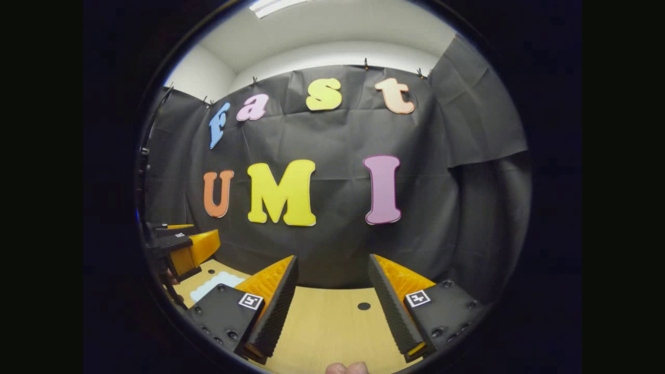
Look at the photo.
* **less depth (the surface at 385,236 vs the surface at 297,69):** the surface at 385,236
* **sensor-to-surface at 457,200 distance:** 648 millimetres
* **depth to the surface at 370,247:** 635 millimetres
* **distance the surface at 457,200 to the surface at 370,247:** 517 millimetres
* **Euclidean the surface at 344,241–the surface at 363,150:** 441 millimetres
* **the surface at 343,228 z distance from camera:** 642 millimetres
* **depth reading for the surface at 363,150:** 670 millimetres
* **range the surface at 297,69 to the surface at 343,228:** 1075 millimetres
